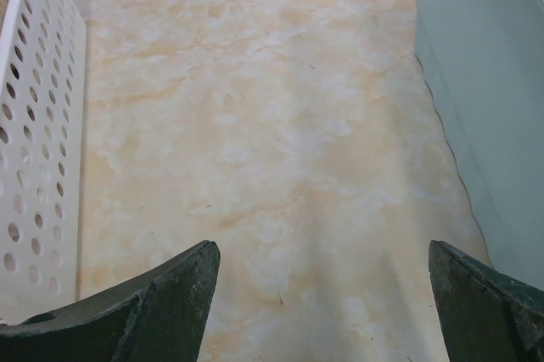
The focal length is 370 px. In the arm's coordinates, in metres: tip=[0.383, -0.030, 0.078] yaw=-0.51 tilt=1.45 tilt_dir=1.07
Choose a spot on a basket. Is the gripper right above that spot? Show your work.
Basket: at (17, 224)
Going straight down, the gripper lands at: (325, 300)
Error right in the image ≈ -0.137 m
Error up in the image ≈ 0.015 m
Image right, in the arm's axes = (cos(yaw), sin(yaw)) = (cos(-0.51), sin(-0.51)) = (0.873, -0.488)
Image up, in the arm's axes = (-sin(yaw), cos(yaw)) = (0.488, 0.873)
Move = error right × image right + error up × image up = -0.137 × (0.873, -0.488) + 0.015 × (0.488, 0.873) = (-0.112, 0.080) m
Goal = tip + move = (0.383, -0.030) + (-0.112, 0.080) = (0.271, 0.050) m
Distance to move = √((-0.112)² + 0.080²) = 0.138 m
Lined up (within 0.02 m)? 0.138 ≥ 0.02, so no
